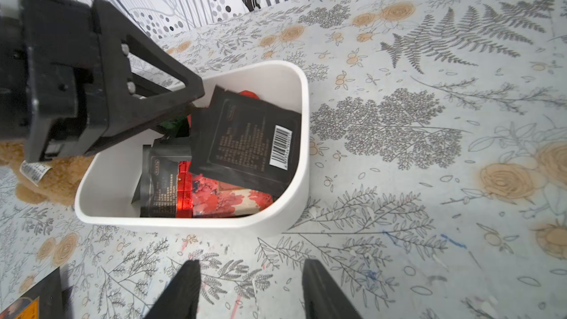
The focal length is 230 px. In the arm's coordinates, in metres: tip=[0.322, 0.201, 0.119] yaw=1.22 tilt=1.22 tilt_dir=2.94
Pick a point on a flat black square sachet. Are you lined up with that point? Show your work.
Flat black square sachet: at (239, 148)
Spot straight below the gripper: (306, 310)
Error right in the picture ≈ -0.027 m
Error up in the picture ≈ 0.098 m
Picture right, in the arm's axes = (cos(yaw), sin(yaw)) = (cos(1.22), sin(1.22)) = (0.344, 0.939)
Picture up, in the arm's axes = (-sin(yaw), cos(yaw)) = (-0.939, 0.344)
Move = error right · picture right + error up · picture up = -0.027 · (0.344, 0.939) + 0.098 · (-0.939, 0.344) = (-0.101, 0.008) m
Goal = tip + move = (0.322, 0.201) + (-0.101, 0.008) = (0.221, 0.209) m
Distance to move = √((-0.101)² + 0.008²) = 0.101 m
Lined up (within 0.02 m)? 0.101 ≥ 0.02, so no
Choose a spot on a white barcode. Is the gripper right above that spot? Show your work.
White barcode: at (281, 147)
Spot straight below the gripper: (306, 310)
Error right in the picture ≈ 0.006 m, ignoring height (the point only appears left of the landing spot because of the viewpoint)
Error up in the picture ≈ 0.100 m
Picture right, in the arm's axes = (cos(yaw), sin(yaw)) = (cos(1.22), sin(1.22)) = (0.344, 0.939)
Picture up, in the arm's axes = (-sin(yaw), cos(yaw)) = (-0.939, 0.344)
Move = error right · picture right + error up · picture up = 0.006 · (0.344, 0.939) + 0.100 · (-0.939, 0.344) = (-0.092, 0.040) m
Goal = tip + move = (0.322, 0.201) + (-0.092, 0.040) = (0.230, 0.241) m
Distance to move = √((-0.092)² + 0.040²) = 0.100 m
Lined up (within 0.02 m)? 0.100 ≥ 0.02, so no
